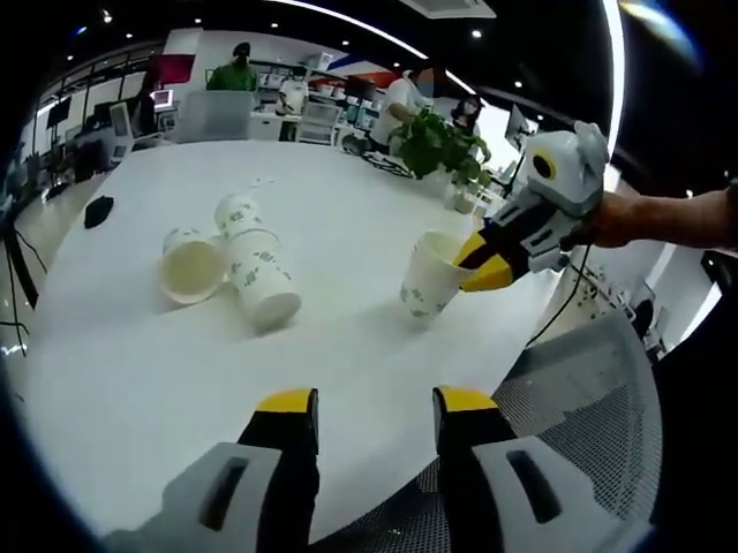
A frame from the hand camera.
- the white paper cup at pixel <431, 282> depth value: 25 centimetres
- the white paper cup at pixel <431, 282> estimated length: 10 centimetres
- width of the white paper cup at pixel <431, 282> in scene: 6 centimetres
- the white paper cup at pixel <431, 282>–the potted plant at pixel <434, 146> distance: 63 centimetres
